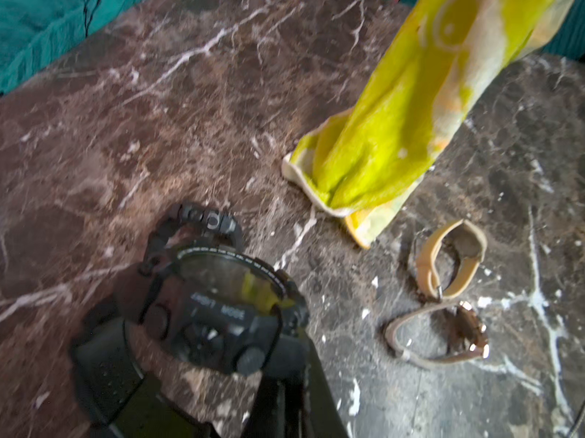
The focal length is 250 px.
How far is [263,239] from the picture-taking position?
233mm

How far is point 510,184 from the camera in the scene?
279 mm

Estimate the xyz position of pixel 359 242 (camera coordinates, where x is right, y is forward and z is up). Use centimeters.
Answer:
(6.1, 22.4, -2.0)

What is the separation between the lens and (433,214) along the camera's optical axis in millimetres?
256

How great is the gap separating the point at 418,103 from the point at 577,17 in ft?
1.648

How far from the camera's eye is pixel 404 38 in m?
0.177

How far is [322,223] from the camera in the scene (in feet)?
0.801

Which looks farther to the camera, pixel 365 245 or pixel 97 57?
pixel 97 57

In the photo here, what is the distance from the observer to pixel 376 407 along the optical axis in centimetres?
18.6

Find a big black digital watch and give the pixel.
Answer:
[223, 299]

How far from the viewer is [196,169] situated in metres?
0.260

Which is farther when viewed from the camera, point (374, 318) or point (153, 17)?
point (153, 17)

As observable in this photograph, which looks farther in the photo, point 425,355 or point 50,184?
point 50,184

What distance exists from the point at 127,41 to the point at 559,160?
582mm

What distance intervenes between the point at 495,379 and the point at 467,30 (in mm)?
244

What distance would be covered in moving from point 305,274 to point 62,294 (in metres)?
0.200

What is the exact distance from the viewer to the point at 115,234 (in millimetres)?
226

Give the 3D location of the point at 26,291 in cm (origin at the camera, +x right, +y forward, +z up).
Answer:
(-21.5, 20.2, -5.5)
